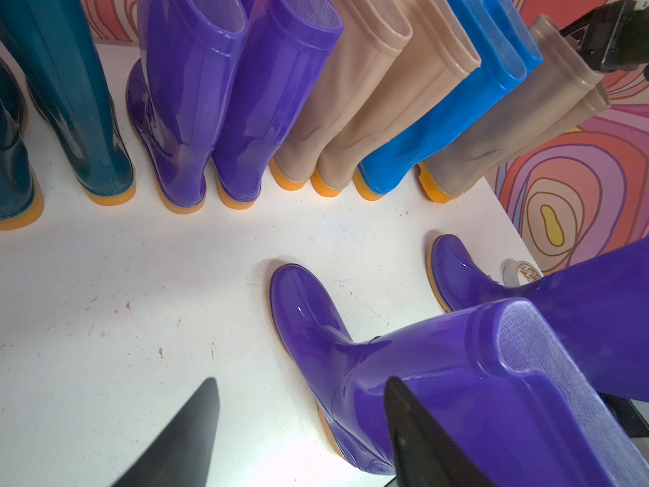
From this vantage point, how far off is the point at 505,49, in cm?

31.8cm, roughly.

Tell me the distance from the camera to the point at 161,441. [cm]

Somewhere near 6.4cm.

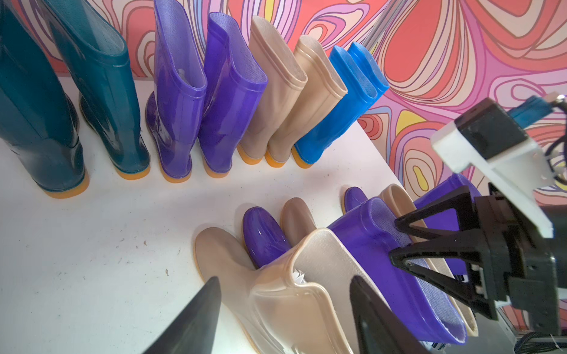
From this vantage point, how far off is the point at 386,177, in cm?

75.4cm, roughly.

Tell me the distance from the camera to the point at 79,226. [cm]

Somewhere near 34.0cm.

